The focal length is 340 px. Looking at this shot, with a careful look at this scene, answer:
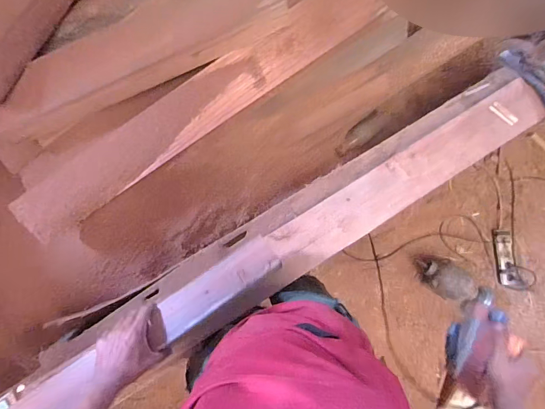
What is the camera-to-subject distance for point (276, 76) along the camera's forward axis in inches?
30.43

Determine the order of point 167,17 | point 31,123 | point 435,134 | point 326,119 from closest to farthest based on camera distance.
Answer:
point 167,17 → point 31,123 → point 435,134 → point 326,119

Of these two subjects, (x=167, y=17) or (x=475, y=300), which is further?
(x=475, y=300)

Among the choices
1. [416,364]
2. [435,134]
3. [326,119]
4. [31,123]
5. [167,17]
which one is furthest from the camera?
[416,364]

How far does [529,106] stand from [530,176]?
3.574 ft

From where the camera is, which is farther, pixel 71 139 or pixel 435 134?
pixel 435 134

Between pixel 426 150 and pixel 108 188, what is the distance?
0.801 meters

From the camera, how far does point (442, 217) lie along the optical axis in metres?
1.707

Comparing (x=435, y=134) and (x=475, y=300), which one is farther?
(x=475, y=300)

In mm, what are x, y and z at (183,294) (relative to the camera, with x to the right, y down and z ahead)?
(-172, 174, 660)

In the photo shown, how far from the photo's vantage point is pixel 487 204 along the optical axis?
175.2cm

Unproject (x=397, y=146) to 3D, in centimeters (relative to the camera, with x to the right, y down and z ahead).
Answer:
(35.2, -16.3, 96.5)

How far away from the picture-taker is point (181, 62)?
2.366 ft

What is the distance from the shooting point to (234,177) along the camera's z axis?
3.109 feet

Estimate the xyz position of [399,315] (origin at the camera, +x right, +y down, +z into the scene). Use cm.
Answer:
(63.8, 55.9, 172.2)

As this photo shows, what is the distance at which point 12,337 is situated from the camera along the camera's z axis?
1470 millimetres

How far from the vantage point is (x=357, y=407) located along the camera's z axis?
0.278 meters

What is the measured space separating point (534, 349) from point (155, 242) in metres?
1.982

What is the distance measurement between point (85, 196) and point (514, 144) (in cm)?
201.1

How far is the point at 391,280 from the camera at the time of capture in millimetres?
1699

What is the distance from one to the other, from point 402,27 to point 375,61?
3.82 inches

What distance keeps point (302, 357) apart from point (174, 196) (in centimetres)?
60.1

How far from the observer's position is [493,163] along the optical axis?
1.774m
